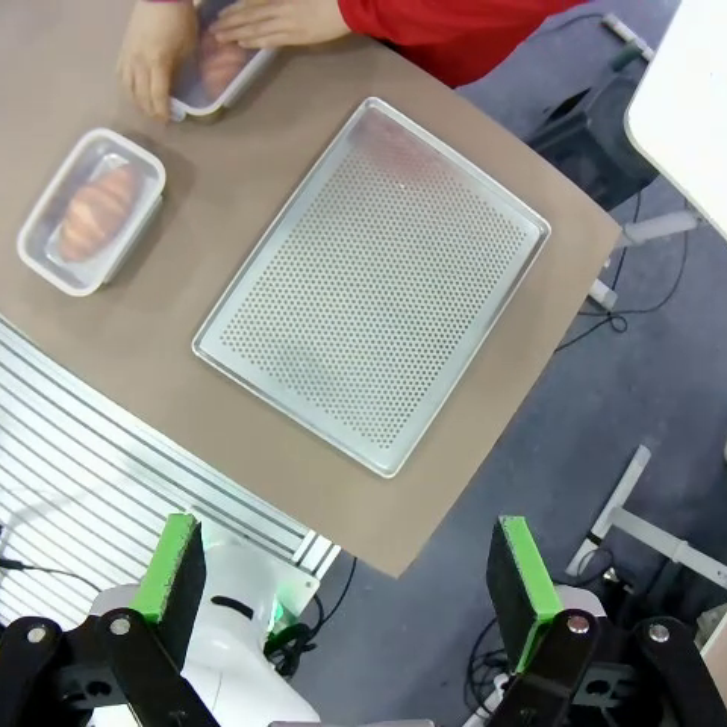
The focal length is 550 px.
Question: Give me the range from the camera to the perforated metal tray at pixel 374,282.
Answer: 68.6 cm

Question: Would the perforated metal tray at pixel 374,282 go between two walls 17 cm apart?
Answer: No

